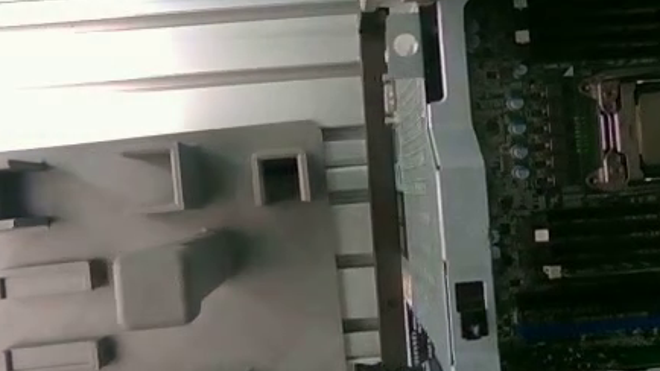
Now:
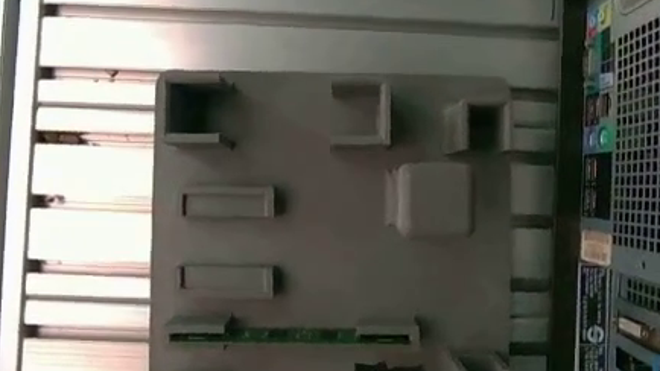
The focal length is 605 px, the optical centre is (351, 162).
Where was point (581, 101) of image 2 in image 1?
[388, 136]
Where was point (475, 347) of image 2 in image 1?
out of view
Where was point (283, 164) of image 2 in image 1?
[102, 234]
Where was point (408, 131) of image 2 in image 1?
[223, 187]
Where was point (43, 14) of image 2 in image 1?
out of view
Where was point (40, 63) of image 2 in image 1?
out of view
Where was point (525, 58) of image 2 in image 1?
[336, 98]
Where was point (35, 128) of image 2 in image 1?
out of view
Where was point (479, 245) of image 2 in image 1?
[307, 292]
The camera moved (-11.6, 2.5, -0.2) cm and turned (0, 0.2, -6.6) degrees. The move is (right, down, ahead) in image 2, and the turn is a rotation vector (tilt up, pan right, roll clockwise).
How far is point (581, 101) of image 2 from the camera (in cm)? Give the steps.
In image 1: (388, 136)
Lens distortion: small
With the camera's turn undone = (388, 136) rotated by (0, -0.2, 6.6) degrees = (389, 140)
Parallax in x = 389 − 581 = -192 px
Pixels from centre = 389 − 351 = 38 px
Depth = (focal length × move right − pixels from centre × move ahead) ÷ parallax = (605 × (-11.6) − 38 × (-0.2)) ÷ (-192) = (-7018 − (-7.6)) ÷ (-192) = -7010.4 ÷ (-192) = 36.5 cm
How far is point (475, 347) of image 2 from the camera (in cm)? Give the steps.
In image 1: out of view, so can't triangulate
Depth ≈ 36.7 cm
